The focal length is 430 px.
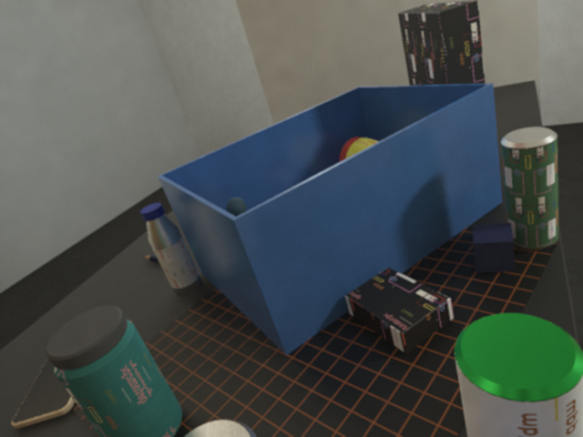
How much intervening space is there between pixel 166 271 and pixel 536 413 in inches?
19.84

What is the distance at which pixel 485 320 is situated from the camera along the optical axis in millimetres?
269

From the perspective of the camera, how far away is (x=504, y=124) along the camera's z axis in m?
0.868

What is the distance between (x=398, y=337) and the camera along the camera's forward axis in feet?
1.364

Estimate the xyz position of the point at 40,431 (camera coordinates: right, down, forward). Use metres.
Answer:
(-0.275, 0.235, 0.470)

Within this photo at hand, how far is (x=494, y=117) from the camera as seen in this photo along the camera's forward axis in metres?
0.555

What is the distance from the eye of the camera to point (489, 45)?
3.487ft

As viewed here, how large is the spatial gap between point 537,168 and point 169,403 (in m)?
0.440

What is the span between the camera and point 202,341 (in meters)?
0.525

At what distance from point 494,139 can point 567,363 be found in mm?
404

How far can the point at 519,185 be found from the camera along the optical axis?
46.7 cm

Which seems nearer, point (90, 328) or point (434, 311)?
point (90, 328)

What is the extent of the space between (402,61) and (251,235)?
0.940 metres

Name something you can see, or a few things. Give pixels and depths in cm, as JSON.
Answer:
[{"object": "ball", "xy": [236, 207], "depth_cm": 56.4}, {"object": "jar", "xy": [113, 376], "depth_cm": 35.3}, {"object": "cube", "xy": [494, 248], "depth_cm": 47.2}, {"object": "bottle", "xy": [171, 251], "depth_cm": 60.3}]

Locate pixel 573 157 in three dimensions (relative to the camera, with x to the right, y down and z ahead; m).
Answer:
(1.599, -0.349, 2.430)

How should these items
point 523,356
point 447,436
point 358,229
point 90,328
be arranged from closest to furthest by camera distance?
point 523,356 < point 447,436 < point 90,328 < point 358,229

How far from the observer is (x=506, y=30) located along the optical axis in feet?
3.392

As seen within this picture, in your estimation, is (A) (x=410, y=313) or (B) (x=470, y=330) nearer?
(B) (x=470, y=330)
